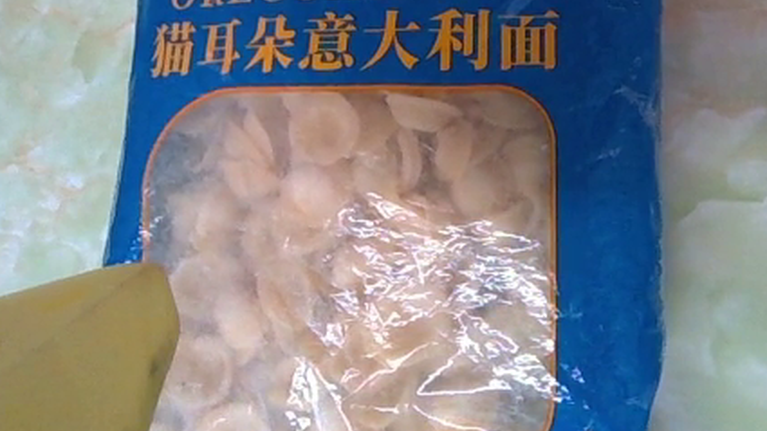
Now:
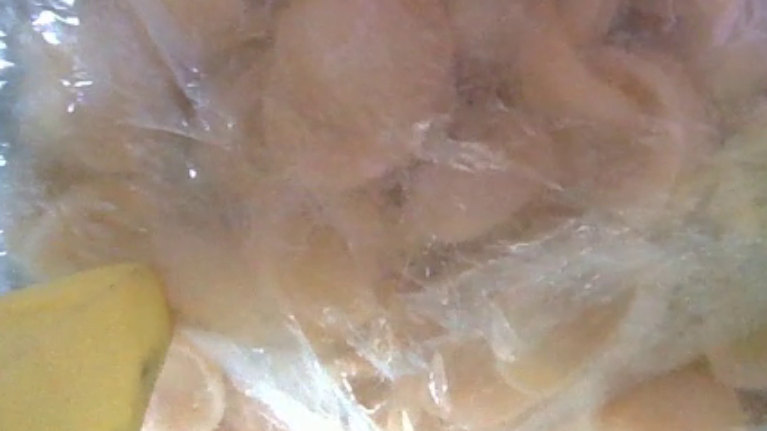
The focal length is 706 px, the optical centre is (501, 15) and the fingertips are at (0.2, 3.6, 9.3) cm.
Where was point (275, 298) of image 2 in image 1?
[267, 314]
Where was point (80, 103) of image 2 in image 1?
[203, 217]
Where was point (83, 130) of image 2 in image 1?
[202, 230]
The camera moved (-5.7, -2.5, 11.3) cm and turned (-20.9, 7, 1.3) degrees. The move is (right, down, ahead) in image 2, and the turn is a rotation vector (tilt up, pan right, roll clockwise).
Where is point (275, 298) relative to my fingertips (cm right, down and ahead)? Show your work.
Same point in image 1: (267, 314)
Lens distortion: small
Without the rotation = (267, 314) rotated by (20.9, -7, -1.3) degrees = (194, 53)
Shift in y = 53 - 298 = -245 px
Pixels from centre = 53 - 15 = 38 px
Depth = (focal length * move down - pixels from centre * move ahead) / shift = (706 * (-2.5) - 38 * 11.3) / (-245) = (-1765 - 429.4) / (-245) = -2194.4 / (-245) = 9.0 cm
Right of the camera = (x - centre x) * depth / focal length = (275 - 501) * 9.0 / 706 = -2.9 cm
Down from the camera = (y - centre y) * depth / focal length = (298 - 15) * 9.0 / 706 = 3.6 cm
Offset = (right, down, depth) - fingertips = (-2.9, 3.6, 9.0) - (0.2, 3.6, 9.3) = (-3.1, 0.0, -0.3) cm
Between the fingers? maybe
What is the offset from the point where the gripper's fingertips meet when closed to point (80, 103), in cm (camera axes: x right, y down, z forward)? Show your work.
Same point in image 1: (203, 217)
Lens distortion: small
Without the rotation = (203, 217) rotated by (20.9, -7, -1.3) degrees = (111, -34)
Shift in y = -34 - 103 = -137 px
Pixels from centre = -34 - 15 = -49 px
Depth = (focal length * move down - pixels from centre * move ahead) / shift = (706 * (-2.5) - (-49) * 11.3) / (-137) = (-1765 - (-553.7)) / (-137) = -1211.3 / (-137) = 8.8 cm
Right of the camera = (x - centre x) * depth / focal length = (80 - 501) * 8.8 / 706 = -5.2 cm
Down from the camera = (y - centre y) * depth / focal length = (103 - 15) * 8.8 / 706 = 1.1 cm
Offset = (right, down, depth) - fingertips = (-5.2, 1.1, 8.8) - (0.2, 3.6, 9.3) = (-5.4, -2.5, -0.5) cm
Between the fingers? no
